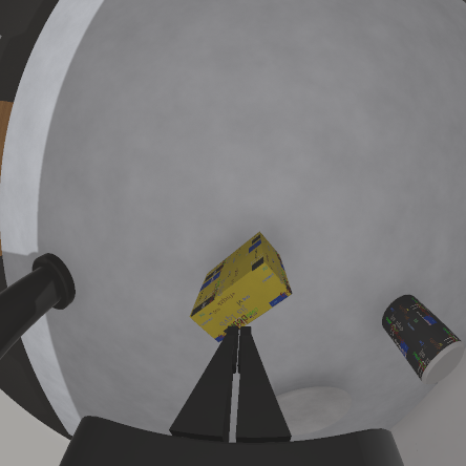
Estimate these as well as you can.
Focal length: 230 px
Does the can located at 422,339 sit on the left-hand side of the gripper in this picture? No.
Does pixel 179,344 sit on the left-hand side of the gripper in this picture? Yes.
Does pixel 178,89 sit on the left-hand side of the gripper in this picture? Yes.
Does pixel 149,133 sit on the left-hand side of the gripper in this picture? Yes.
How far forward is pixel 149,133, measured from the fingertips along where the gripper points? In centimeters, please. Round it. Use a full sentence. Along the tool axis, pixel 149,133 sits beyond the tool tip by 11 centimeters.
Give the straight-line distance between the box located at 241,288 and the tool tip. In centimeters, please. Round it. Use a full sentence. The separation between the fingertips and the box located at 241,288 measures 3 centimeters.
